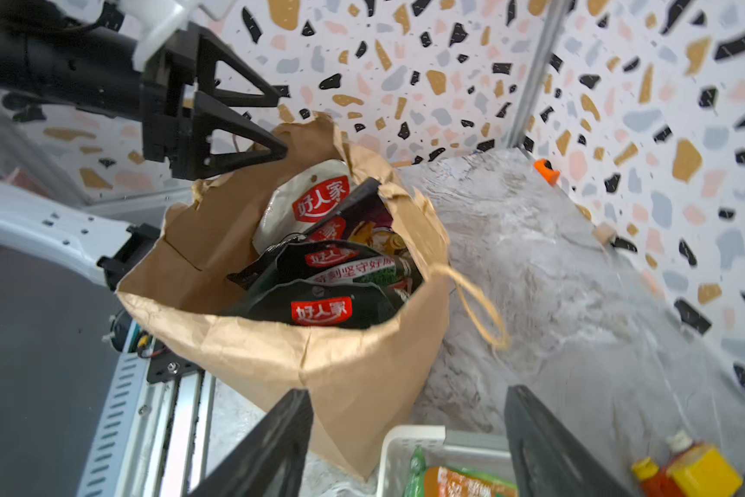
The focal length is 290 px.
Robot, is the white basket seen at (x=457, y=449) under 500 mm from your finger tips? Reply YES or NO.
YES

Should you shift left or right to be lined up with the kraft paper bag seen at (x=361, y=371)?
That's left.

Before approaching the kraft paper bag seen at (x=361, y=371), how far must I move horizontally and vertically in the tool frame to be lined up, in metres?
Shift 0.029 m left and 0.056 m down.

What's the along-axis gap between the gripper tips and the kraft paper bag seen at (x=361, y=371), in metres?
0.057 m along the approach axis.

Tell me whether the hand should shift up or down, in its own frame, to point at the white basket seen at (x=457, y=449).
It's down.

